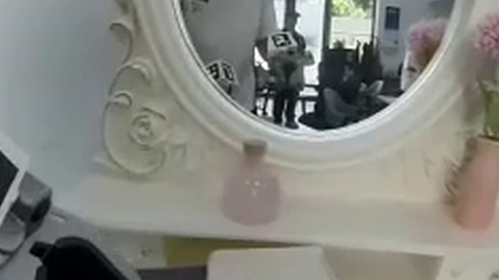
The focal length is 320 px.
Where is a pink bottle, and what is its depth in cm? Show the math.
Pixel: (251, 181)
Edges: (228, 180), (280, 190)
Apparent size = sqrt((280 - 228)^2 + (190 - 180)^2) = 53 px
Real size: about 7.1 cm
Distance = focal length * real size / apparent size = 320 * 7.1 / 53 = 42.9 cm
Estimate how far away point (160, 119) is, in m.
0.478
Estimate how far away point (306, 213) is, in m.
0.449
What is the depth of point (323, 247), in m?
0.383
